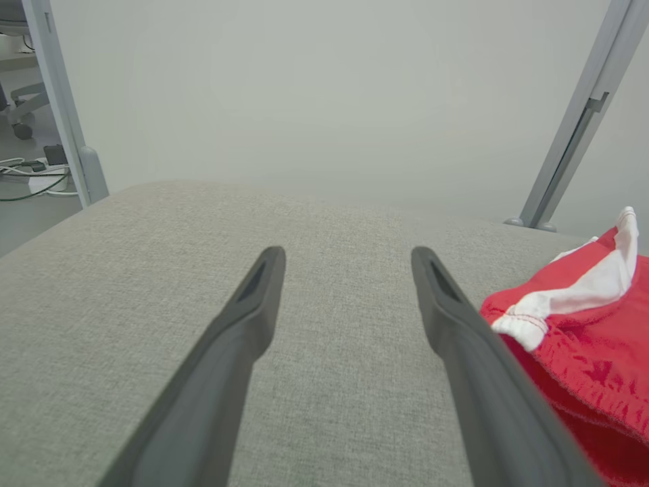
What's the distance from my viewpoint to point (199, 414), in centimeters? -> 6.1 centimeters
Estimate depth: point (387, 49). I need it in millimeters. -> 553 millimeters
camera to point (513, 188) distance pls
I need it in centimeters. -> 63.1 centimeters
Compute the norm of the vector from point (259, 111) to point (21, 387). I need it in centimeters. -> 59.0 centimeters
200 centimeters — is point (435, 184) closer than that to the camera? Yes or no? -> yes
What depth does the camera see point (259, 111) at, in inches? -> 26.4 inches
